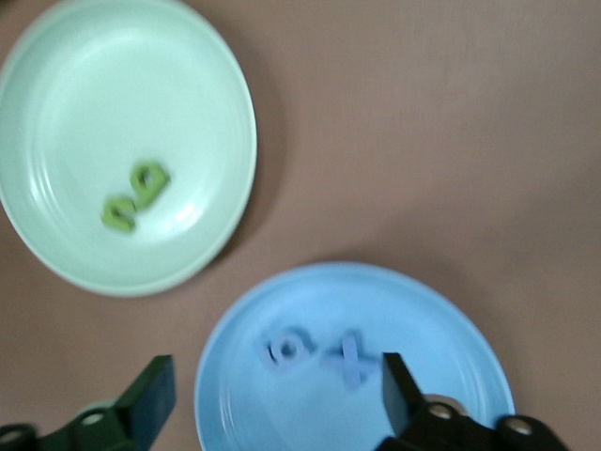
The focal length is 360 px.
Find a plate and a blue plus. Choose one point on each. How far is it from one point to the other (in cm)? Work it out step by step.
Plate: at (261, 399), depth ~ 26.0 cm
Blue plus: at (355, 366), depth ~ 24.3 cm
Offset across the image ~ 7.2 cm
Depth offset = 26.0 - 24.3 = 1.7 cm
Straight-line distance = sqrt(offset across the image**2 + depth offset**2) = sqrt(7.2**2 + 1.7**2) = 7.4 cm
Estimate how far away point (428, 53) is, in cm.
22.5
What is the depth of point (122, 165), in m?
0.267
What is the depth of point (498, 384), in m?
0.208
